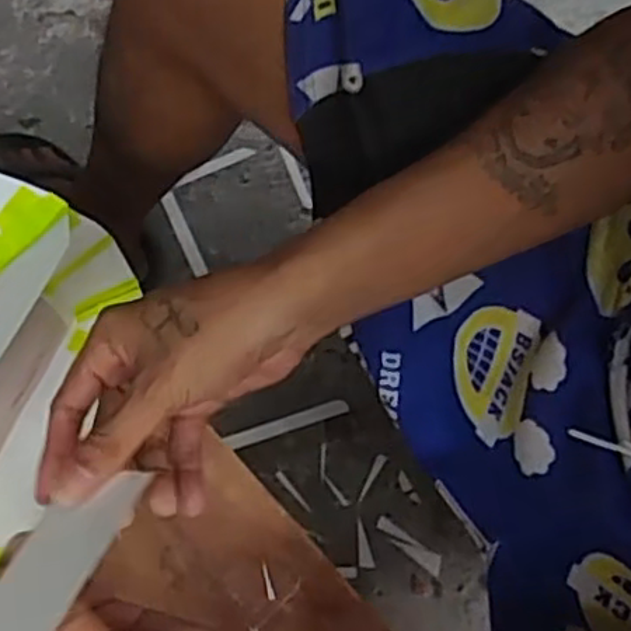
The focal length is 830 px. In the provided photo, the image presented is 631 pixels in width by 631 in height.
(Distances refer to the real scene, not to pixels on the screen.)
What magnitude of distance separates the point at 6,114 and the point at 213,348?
0.720 metres

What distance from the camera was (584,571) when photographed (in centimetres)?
45.0

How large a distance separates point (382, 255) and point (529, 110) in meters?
0.097

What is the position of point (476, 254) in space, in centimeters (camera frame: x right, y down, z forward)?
(7.6, -3.0, 39.9)

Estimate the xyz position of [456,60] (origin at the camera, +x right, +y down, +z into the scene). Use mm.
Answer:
(71, -129, 421)

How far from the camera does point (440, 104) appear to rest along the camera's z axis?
420 mm

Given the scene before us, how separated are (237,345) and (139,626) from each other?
14.7 cm

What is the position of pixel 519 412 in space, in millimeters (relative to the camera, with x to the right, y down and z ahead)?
(111, 53, 466)

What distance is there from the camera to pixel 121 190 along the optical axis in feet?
2.730

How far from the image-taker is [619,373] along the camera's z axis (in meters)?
0.441

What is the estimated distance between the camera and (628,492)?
0.428 metres

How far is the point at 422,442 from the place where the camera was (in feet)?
1.649

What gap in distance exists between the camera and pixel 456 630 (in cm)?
74.0

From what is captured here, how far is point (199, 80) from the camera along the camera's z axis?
0.487 metres

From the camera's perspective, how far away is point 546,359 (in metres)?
0.456
